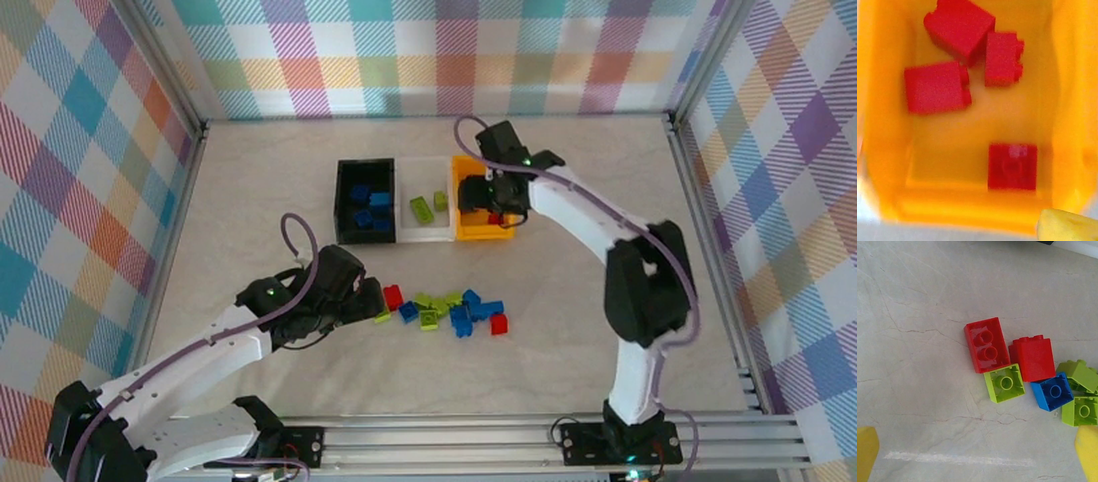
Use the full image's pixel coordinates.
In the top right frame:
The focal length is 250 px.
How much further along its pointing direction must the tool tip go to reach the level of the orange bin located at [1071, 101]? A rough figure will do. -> About 5 centimetres, forward only.
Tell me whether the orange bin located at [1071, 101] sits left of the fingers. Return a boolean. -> False
